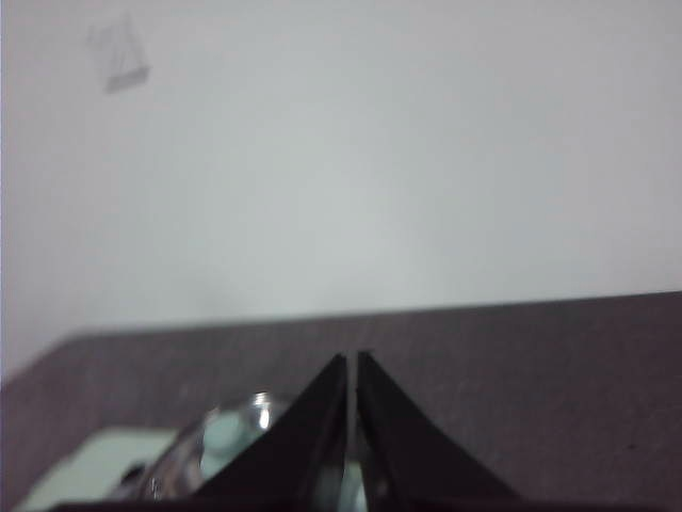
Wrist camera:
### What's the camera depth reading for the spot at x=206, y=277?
88.7 centimeters

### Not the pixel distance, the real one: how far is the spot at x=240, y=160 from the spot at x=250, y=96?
10.2 centimeters

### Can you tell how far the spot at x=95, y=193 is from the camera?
86.5 centimeters

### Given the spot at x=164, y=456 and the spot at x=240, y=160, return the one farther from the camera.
The spot at x=240, y=160

